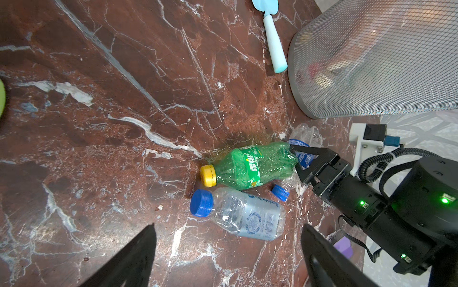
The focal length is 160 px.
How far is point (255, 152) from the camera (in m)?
0.245
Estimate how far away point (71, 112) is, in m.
0.171
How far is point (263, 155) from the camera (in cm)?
24.5
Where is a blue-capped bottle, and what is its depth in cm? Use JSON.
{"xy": [247, 214], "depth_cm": 22.6}
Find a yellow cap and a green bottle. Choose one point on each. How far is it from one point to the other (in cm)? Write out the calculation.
Yellow cap: pixel (207, 169), depth ≈ 22.7 cm
Green bottle: pixel (252, 165), depth ≈ 23.4 cm
Gap across the image ≈ 6.4 cm
Depth gap = 23.4 - 22.7 = 0.7 cm
Distance = √(gap across the image² + depth gap²) = √(6.4² + 0.7²) = 6.4 cm
